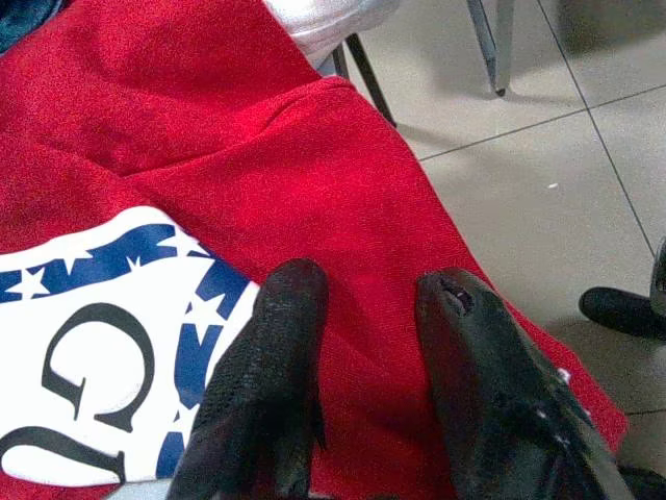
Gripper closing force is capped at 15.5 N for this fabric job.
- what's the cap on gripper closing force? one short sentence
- The closing force is capped at 15.5 N.
- Next, the distance between point [35, 323] and the red garment located at [343, 240]. Use a full sentence.
- The red garment located at [343, 240] lies at a distance from point [35, 323] of about 3.6 inches.
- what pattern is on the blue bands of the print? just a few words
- White stars
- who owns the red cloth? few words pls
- Can't tell from the photo
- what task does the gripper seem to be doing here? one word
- Folding
